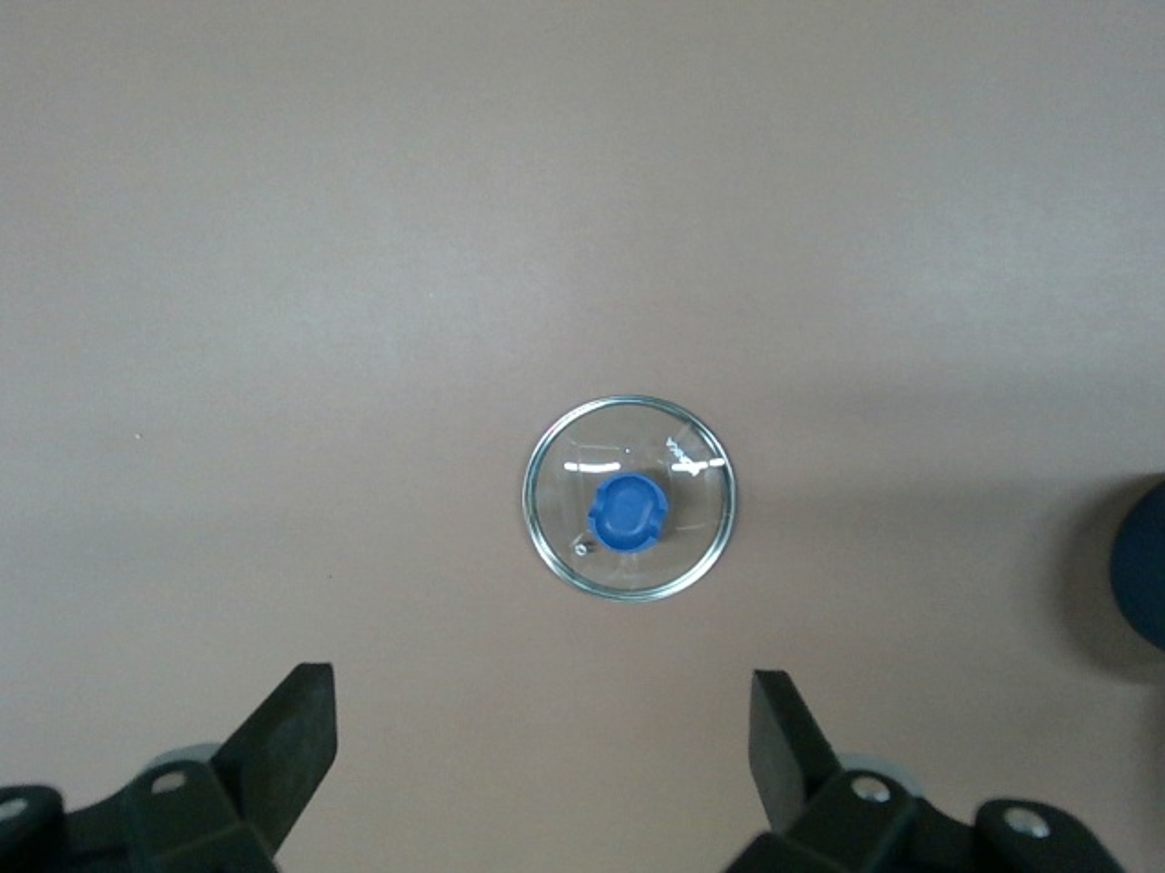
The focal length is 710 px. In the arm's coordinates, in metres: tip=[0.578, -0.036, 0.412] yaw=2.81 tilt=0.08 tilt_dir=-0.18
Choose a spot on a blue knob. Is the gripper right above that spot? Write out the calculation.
Blue knob: at (628, 510)
Where the gripper would land: (613, 479)
Gap right in the picture ≈ 0.011 m
Gap up in the picture ≈ -0.024 m
Picture right, in the arm's axes = (cos(yaw), sin(yaw)) = (cos(2.81), sin(2.81)) = (-0.946, 0.326)
Picture up, in the arm's axes = (-sin(yaw), cos(yaw)) = (-0.326, -0.946)
Move = gap right × picture right + gap up × picture up = 0.011 × (-0.946, 0.326) + (-0.024) × (-0.326, -0.946) = (-0.003, 0.026) m
New position = tip + move = (0.578, -0.036) + (-0.003, 0.026) = (0.575, -0.010) m
Distance to move = √((-0.003)² + 0.026²) = 0.026 m
Lined up (within 0.02 m)? 0.026 ≥ 0.02, so no
